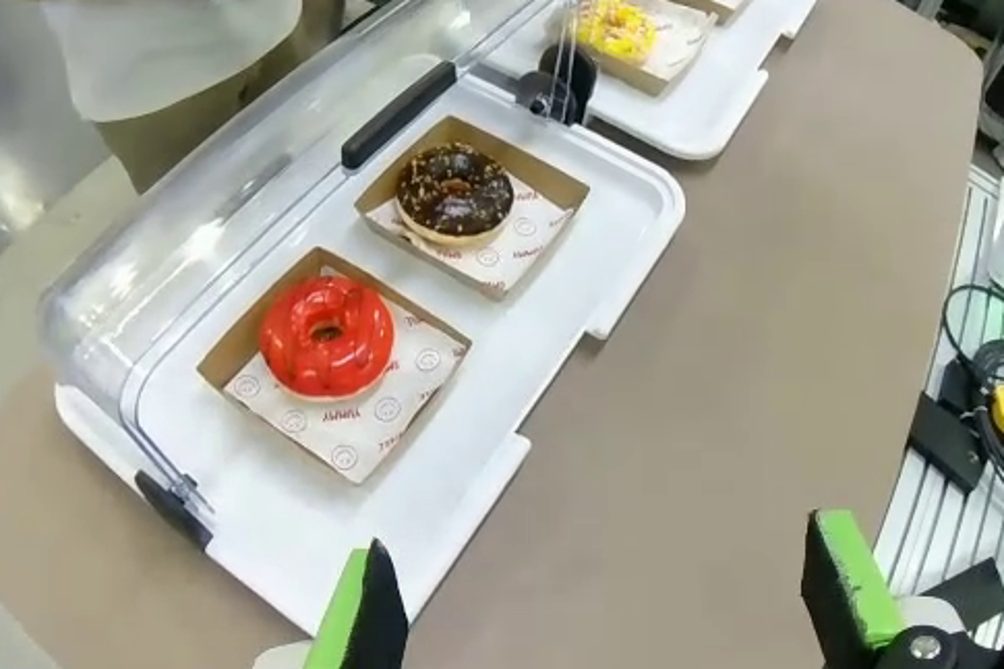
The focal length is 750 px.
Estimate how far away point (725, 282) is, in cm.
60.9
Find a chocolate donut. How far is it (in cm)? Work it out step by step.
Location: (456, 195)
Opposite edges: (403, 170), (503, 220)
Size in pixels = √((503 - 403)² + (220 - 170)²) = 112 px
Real size ≈ 8.9 cm
Depth = focal length × real size / size in pixels = 750 × 8.9 / 112 = 59.6 cm
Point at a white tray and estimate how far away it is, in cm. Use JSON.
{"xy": [284, 522], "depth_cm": 45.2}
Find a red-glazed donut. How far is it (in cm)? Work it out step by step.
Location: (326, 334)
Opposite edges: (269, 368), (387, 308)
Size in pixels = √((387 - 269)² + (368 - 308)²) = 132 px
Real size ≈ 9.1 cm
Depth = focal length × real size / size in pixels = 750 × 9.1 / 132 = 51.7 cm
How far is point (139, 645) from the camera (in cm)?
40.1
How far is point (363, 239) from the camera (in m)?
0.573
